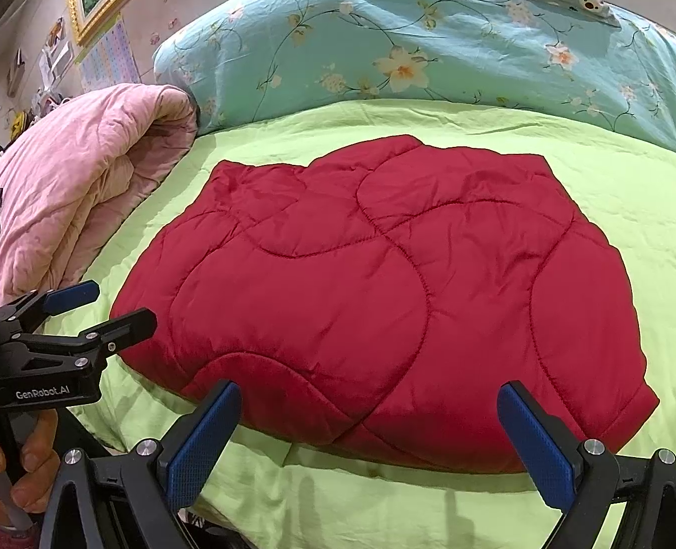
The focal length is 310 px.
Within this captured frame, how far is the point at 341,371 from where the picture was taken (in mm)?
154

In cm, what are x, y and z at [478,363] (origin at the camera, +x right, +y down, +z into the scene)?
(6.9, 4.4, 13.6)

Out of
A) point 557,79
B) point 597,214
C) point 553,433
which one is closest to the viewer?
point 553,433

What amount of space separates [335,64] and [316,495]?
0.666m

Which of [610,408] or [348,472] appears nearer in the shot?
[610,408]

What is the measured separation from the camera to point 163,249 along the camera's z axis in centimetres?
29.1

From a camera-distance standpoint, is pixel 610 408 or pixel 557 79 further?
pixel 557 79

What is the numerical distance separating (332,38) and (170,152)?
48.8 centimetres

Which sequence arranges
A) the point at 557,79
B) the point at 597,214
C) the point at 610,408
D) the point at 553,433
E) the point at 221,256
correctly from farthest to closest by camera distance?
the point at 557,79
the point at 597,214
the point at 221,256
the point at 610,408
the point at 553,433

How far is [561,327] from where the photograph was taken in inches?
5.29

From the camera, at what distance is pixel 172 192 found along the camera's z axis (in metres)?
0.604

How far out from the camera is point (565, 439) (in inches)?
2.40

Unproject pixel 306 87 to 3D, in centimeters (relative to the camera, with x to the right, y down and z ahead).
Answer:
(-7.5, -39.8, 56.8)

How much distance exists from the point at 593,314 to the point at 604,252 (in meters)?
0.061

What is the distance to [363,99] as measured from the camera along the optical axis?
1.837 ft

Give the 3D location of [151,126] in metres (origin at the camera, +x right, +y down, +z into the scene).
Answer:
(-0.486, -0.383, 0.621)

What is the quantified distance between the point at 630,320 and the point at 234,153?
703 millimetres

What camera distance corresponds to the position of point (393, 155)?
28.8 centimetres

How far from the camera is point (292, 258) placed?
20.7 cm

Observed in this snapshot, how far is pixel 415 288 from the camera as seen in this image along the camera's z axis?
16.9 centimetres

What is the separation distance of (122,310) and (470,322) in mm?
306

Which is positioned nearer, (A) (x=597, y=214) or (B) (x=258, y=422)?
(B) (x=258, y=422)

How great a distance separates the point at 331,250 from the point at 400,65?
486 mm
